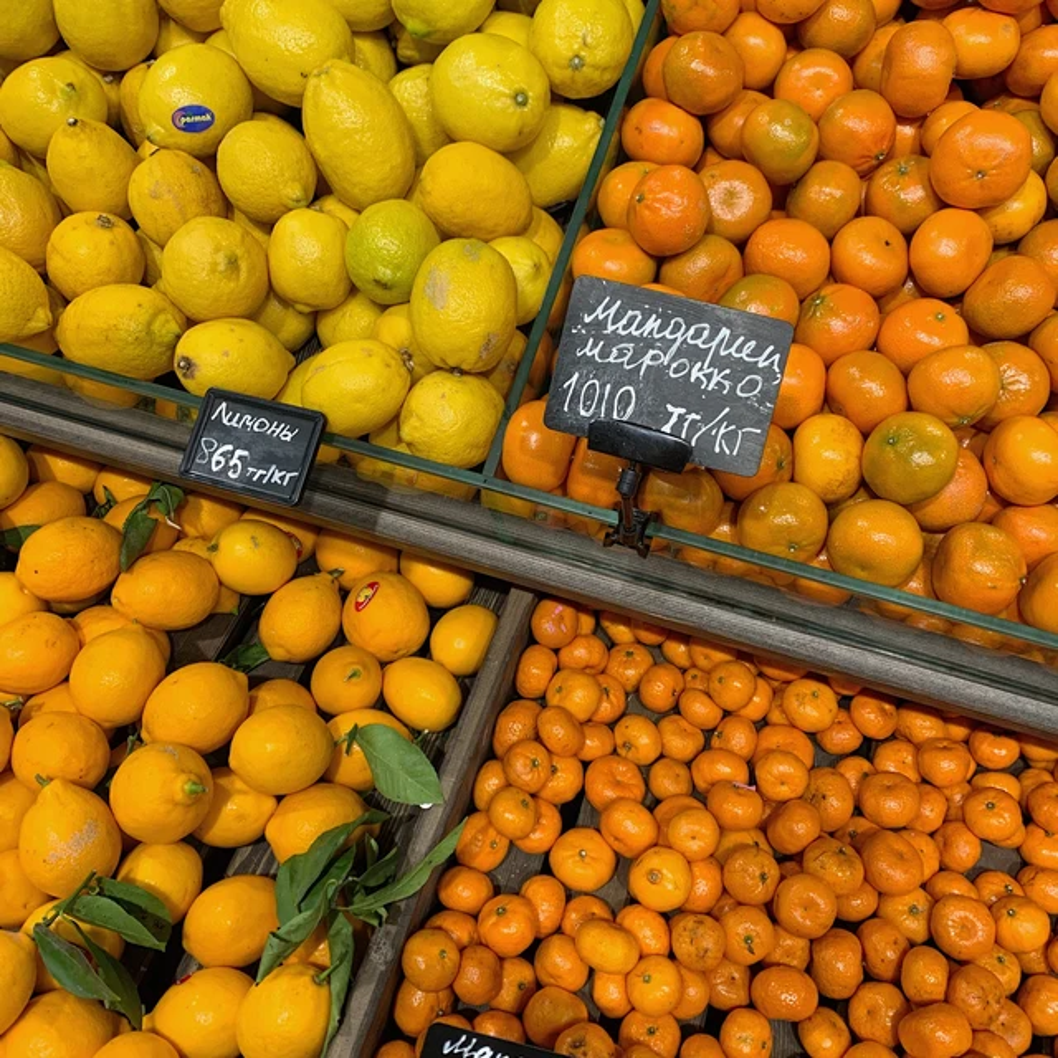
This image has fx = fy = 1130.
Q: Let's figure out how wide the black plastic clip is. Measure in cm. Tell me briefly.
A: It's about 5.9 centimeters across.
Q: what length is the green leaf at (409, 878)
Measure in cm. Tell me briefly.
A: About 9.9 centimeters.
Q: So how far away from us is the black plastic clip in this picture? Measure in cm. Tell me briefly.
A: That's 71.1 centimeters.
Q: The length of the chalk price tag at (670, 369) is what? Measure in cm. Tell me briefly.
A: Approximately 14.2 centimeters.
